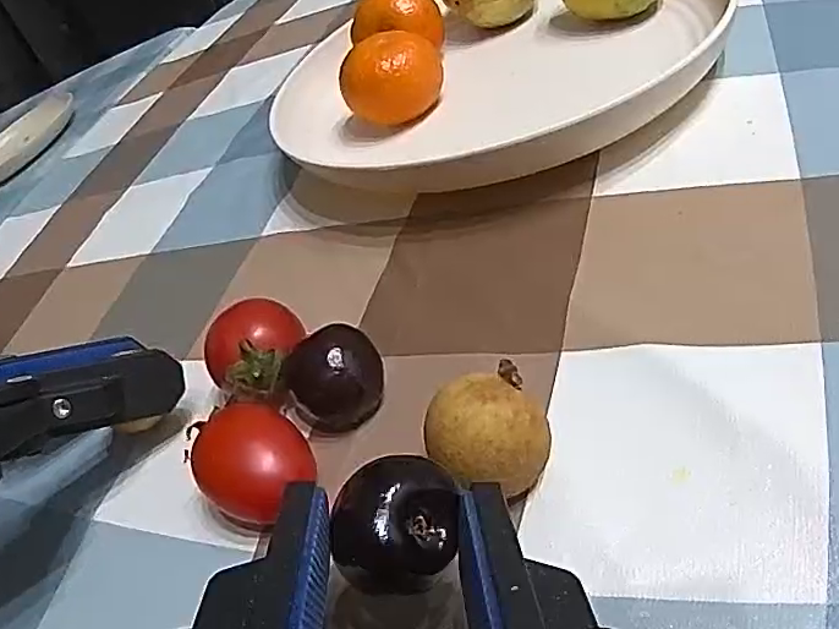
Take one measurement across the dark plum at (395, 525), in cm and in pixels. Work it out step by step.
True span ~ 2.4 cm
Edges: (395, 455), (395, 592)
Span in the image = 592 - 455 = 137 px
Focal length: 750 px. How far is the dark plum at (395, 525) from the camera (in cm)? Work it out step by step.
Distance from the camera = focal length * true span / span in the image = 750 * 2.4 / 137 = 13.1 cm
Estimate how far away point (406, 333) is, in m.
0.215
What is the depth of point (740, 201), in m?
0.197
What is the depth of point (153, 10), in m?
2.106
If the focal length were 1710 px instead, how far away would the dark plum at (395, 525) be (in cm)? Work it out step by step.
Distance from the camera = focal length * true span / span in the image = 1710 * 2.4 / 137 = 30.0 cm
